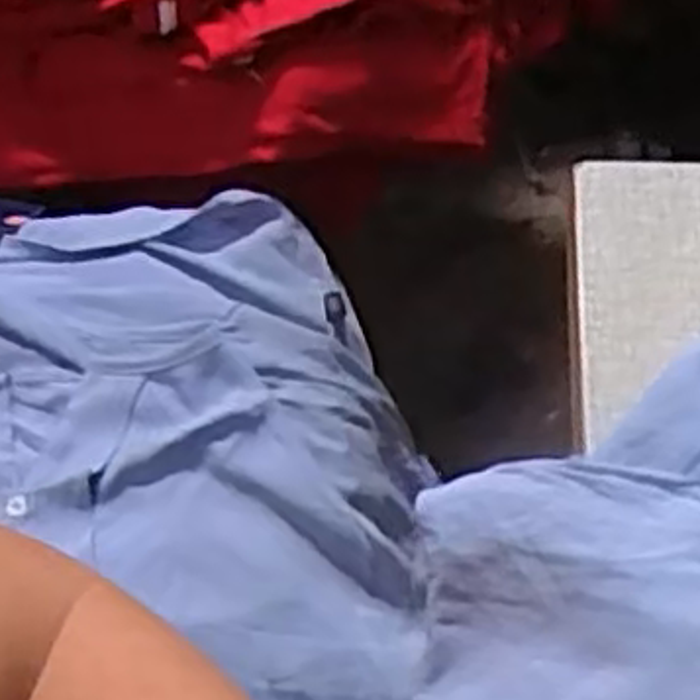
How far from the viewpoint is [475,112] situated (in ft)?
2.449

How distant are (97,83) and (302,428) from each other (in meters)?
0.242

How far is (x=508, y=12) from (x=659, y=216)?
0.334m

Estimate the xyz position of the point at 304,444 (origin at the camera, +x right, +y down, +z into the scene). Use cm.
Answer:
(-2.5, 5.2, 69.4)

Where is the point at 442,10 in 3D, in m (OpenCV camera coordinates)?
(0.054, -0.199, 0.723)

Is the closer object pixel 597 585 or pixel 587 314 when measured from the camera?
pixel 597 585

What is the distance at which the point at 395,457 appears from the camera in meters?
0.758

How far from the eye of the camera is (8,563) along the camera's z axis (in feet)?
1.134

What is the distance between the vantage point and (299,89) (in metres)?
0.698

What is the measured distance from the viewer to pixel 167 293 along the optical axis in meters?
0.708

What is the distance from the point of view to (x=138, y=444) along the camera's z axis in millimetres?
656

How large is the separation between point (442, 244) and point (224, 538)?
2.209 feet

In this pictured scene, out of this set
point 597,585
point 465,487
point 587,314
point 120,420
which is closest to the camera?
point 597,585

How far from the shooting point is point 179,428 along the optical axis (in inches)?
26.11

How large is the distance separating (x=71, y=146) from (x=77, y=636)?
0.477 metres

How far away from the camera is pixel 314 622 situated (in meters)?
0.646

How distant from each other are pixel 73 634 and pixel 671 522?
16.7cm

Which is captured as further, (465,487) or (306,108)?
(306,108)

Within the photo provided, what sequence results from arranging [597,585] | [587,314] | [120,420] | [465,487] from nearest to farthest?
[597,585] < [465,487] < [587,314] < [120,420]

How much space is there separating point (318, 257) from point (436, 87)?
124mm

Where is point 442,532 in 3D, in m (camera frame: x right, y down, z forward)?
(0.027, 0.053, 0.370)

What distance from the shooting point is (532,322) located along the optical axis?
3.994ft

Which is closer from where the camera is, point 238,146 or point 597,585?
point 597,585
